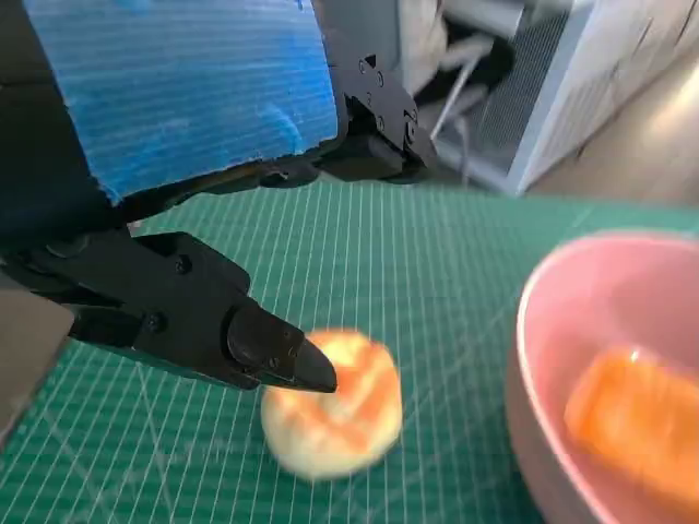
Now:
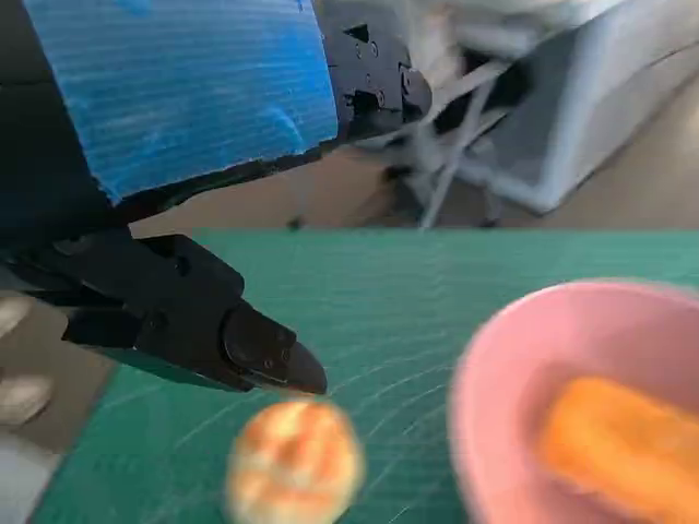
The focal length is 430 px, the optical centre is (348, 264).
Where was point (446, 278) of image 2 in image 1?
[454, 239]
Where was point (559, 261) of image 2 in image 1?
[566, 228]
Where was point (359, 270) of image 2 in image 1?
[364, 226]
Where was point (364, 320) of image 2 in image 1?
[372, 277]
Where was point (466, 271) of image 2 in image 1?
[475, 233]
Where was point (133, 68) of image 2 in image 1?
on the gripper
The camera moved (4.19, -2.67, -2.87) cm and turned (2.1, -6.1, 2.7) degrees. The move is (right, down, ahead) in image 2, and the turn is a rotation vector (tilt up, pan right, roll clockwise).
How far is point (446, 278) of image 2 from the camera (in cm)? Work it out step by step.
Match in image 1: (454, 239)
Lens distortion: small
Without the rotation = (454, 239) rotated by (-2.1, 6.1, -2.7) degrees = (503, 248)
Disparity in x = 503 - 446 = 57 px
Pixels from centre = 503 - 348 = 155 px
Depth = (focal length * move right - pixels from centre * move ahead) / disparity = (430 * 4.19 - 155 * (-2.87)) / 57 = (1801.7 - (-444.85)) / 57 = 2246.55 / 57 = 39.4 cm
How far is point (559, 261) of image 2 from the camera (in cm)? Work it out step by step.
Match in image 1: (566, 228)
Lens distortion: small
Without the rotation = (566, 228) rotated by (-2.1, 6.1, -2.7) degrees = (625, 230)
Disparity in x = 625 - 559 = 66 px
Pixels from centre = 625 - 348 = 277 px
Depth = (focal length * move right - pixels from centre * move ahead) / disparity = (430 * 4.19 - 277 * (-2.87)) / 66 = (1801.7 - (-794.99)) / 66 = 2596.69 / 66 = 39.3 cm
